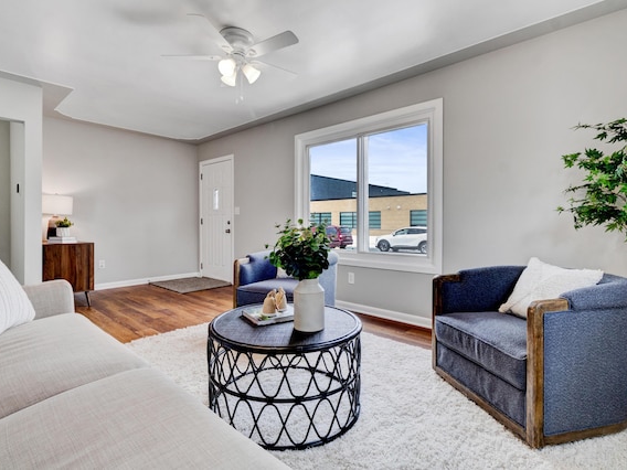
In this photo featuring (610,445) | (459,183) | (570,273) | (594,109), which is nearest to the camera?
(610,445)

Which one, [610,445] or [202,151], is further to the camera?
[202,151]

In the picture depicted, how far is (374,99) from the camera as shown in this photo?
3.65 metres

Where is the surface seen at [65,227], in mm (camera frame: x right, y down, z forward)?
(-3046, -88, 4215)

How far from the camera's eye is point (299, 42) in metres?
2.68

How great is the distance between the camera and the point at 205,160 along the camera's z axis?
597 centimetres

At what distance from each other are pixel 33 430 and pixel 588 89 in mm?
3340

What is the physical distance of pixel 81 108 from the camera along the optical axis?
4.13 meters

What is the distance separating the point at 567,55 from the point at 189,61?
2.89 m

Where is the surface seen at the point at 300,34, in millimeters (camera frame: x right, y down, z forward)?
(-95, -1468, 2576)

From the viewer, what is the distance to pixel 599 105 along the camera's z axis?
7.92 feet

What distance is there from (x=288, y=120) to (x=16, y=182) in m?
3.14

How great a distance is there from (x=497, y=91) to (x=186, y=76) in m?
2.72

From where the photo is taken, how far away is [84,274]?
4093 mm

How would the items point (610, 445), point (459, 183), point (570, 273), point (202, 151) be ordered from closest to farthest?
point (610, 445), point (570, 273), point (459, 183), point (202, 151)

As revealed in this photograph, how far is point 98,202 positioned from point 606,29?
5.77 meters

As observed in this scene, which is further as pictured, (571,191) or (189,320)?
(189,320)

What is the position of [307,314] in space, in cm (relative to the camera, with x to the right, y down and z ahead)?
(-3, 39, 172)

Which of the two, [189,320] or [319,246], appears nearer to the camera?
[319,246]

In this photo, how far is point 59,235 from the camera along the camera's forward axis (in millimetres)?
4136

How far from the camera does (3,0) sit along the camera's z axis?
212 cm

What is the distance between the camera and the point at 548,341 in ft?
5.02

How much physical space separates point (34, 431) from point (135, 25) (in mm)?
2582
